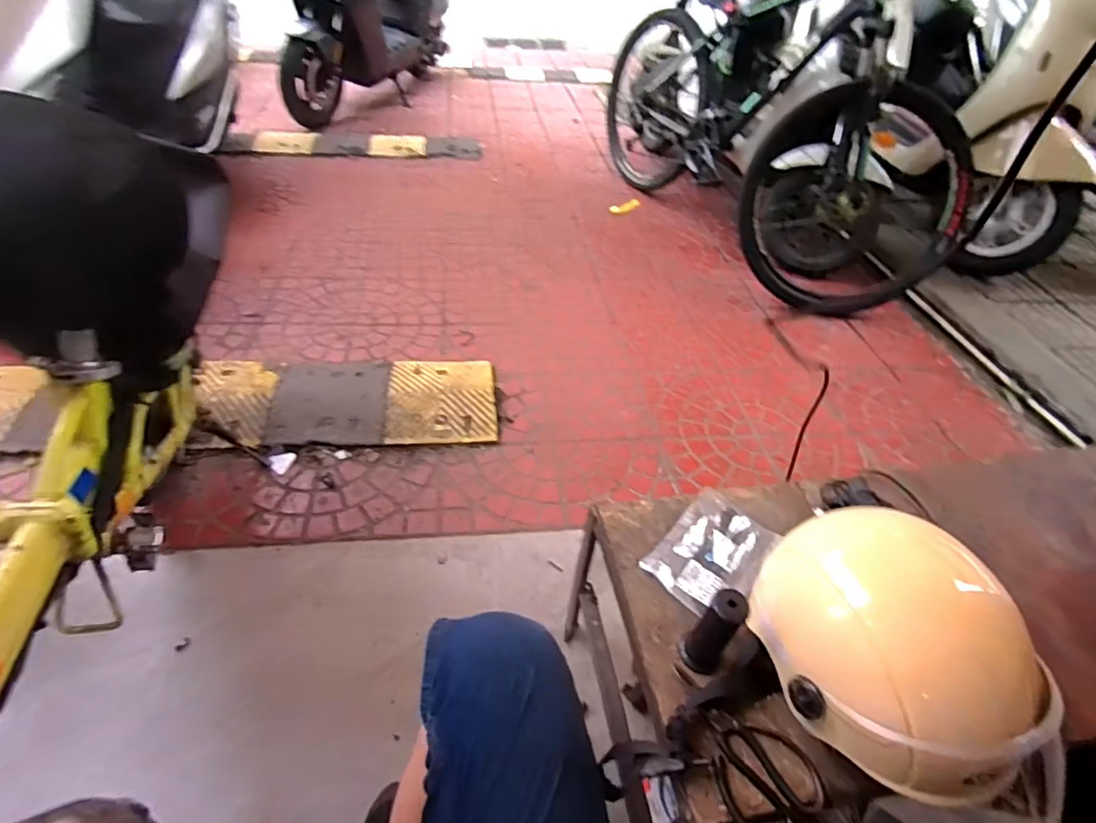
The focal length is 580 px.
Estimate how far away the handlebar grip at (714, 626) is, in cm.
57.1
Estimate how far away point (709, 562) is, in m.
0.688
